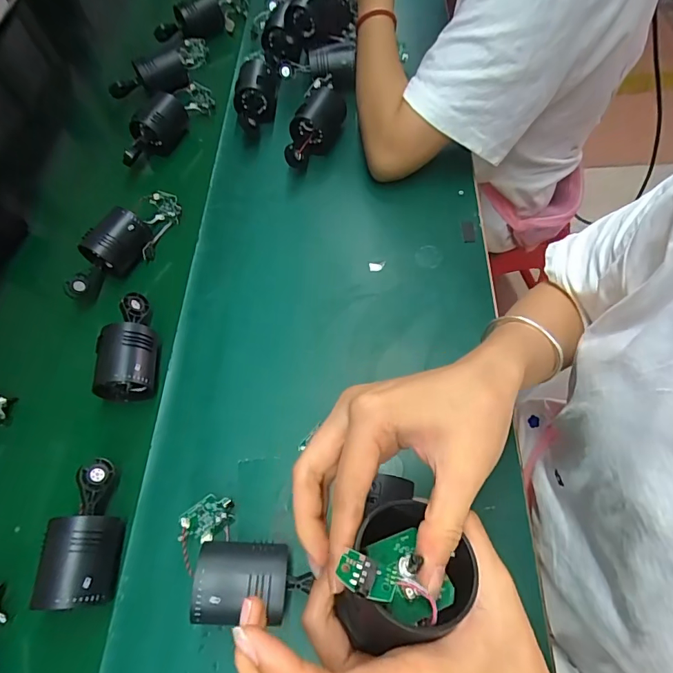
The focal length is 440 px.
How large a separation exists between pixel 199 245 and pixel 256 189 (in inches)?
4.41

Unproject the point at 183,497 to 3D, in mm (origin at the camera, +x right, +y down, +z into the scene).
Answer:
(-140, 147, 397)

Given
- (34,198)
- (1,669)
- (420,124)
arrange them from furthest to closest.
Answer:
1. (34,198)
2. (420,124)
3. (1,669)

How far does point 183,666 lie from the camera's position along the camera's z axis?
34.0 centimetres

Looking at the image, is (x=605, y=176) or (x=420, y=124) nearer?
(x=420, y=124)

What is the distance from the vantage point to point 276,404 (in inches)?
17.23

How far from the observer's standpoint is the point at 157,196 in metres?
0.569

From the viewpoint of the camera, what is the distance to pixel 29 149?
3.084 ft

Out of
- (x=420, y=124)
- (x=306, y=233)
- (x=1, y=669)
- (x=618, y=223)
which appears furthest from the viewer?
(x=306, y=233)

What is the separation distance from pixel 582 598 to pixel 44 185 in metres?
1.169

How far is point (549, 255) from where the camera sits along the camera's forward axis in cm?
37.7

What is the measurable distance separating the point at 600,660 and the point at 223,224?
0.559m

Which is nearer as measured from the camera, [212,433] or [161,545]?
[161,545]

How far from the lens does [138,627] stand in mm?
355

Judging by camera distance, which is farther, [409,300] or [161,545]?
[409,300]

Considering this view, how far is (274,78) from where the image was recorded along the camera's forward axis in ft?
2.174

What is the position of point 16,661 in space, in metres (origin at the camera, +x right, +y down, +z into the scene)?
(-0.277, 0.281, 0.376)

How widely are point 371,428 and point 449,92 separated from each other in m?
0.424

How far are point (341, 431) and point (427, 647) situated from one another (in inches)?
3.75

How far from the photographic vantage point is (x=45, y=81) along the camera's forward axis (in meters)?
0.986

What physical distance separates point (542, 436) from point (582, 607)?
7.28 inches

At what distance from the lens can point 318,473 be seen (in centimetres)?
21.7

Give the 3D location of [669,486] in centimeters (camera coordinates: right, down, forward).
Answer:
(16.7, 7.5, 21.8)
